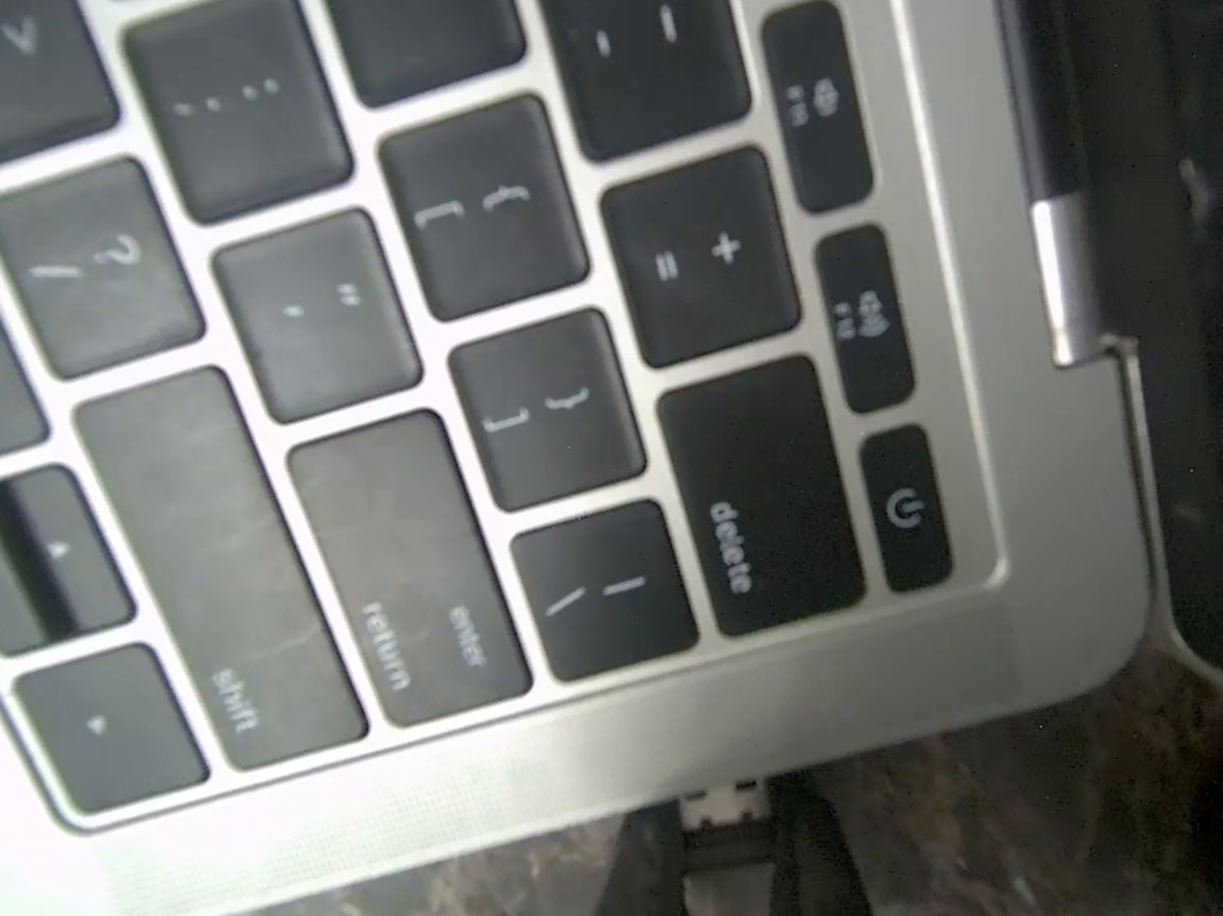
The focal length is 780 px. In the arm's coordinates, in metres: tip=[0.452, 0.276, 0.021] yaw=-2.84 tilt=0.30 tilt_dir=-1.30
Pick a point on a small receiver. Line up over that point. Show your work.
Small receiver: at (727, 796)
Where the gripper would land: (723, 826)
Gap right in the picture: about 0.001 m
Gap up in the picture: about 0.006 m
Picture right, in the arm's axes = (cos(yaw), sin(yaw)) = (cos(-2.84), sin(-2.84)) = (-0.955, -0.297)
Picture up, in the arm's axes = (-sin(yaw), cos(yaw)) = (0.297, -0.955)
Move = gap right * picture right + gap up * picture up = 0.001 * (-0.955, -0.297) + 0.006 * (0.297, -0.955) = (0.001, -0.006) m
New position = tip + move = (0.452, 0.276) + (0.001, -0.006) = (0.453, 0.270) m
Length of the move = sqrt(0.001^2 + (-0.006)^2) = 0.006 m
Lined up before the move (within 0.02 m)? 0.006 < 0.02, so yes
